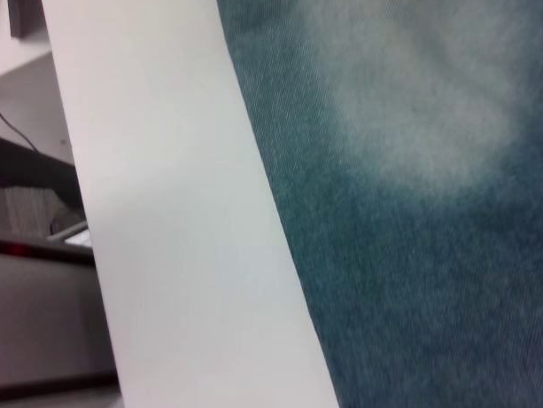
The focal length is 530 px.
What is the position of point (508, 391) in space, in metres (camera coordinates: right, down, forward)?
(0.084, 0.066, 0.190)

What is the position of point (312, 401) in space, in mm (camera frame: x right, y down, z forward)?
(16, 80, 218)

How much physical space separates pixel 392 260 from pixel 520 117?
0.240 ft

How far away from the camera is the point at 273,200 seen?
24.3cm

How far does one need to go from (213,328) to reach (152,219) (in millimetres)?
63

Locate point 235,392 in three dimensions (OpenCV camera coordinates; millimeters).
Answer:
(-16, 81, 232)

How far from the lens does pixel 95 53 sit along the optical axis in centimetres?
30.4

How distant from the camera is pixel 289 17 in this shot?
0.26 meters

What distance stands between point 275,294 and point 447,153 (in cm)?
9.3

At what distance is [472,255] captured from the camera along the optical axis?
0.668 feet

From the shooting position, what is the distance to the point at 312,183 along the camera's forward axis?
0.769 feet

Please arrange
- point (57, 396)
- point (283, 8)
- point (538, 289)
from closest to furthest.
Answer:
point (538, 289)
point (283, 8)
point (57, 396)

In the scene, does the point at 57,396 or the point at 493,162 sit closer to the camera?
the point at 493,162

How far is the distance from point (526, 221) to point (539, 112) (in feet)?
0.14

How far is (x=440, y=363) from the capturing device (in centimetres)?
20.0

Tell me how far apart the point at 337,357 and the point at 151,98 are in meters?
0.16

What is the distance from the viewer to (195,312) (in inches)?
9.73

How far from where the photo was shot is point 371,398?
0.21 metres

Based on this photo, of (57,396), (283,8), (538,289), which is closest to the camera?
(538,289)

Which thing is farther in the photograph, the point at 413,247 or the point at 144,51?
the point at 144,51

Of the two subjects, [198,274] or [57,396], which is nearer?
[198,274]

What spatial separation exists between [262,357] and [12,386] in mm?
341

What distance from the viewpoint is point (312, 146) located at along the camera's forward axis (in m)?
0.24
